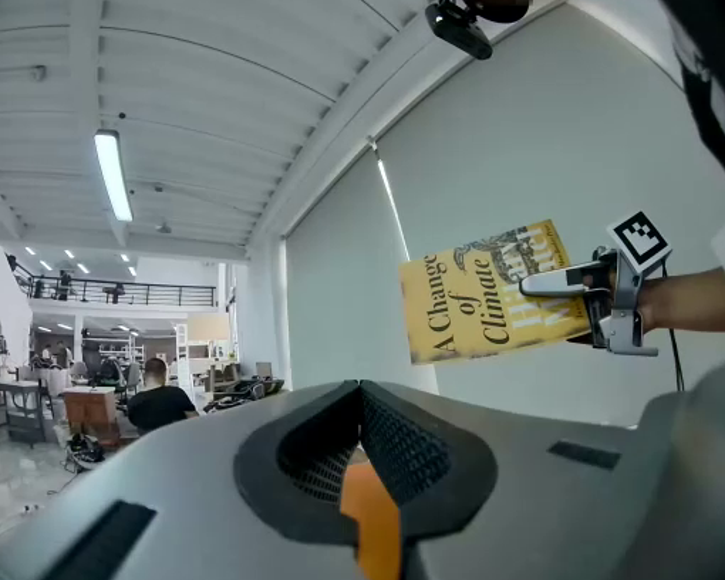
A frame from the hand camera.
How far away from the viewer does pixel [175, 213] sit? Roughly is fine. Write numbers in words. Seven feet.
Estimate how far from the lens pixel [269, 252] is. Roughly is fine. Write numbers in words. Eight feet.
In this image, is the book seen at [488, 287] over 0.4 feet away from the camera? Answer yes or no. Yes.
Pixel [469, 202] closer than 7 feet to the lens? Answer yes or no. Yes.
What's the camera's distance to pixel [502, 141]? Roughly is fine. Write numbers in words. Three feet.
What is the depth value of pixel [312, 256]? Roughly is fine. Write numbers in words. Seven feet.
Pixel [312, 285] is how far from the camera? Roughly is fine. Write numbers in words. Seven feet.
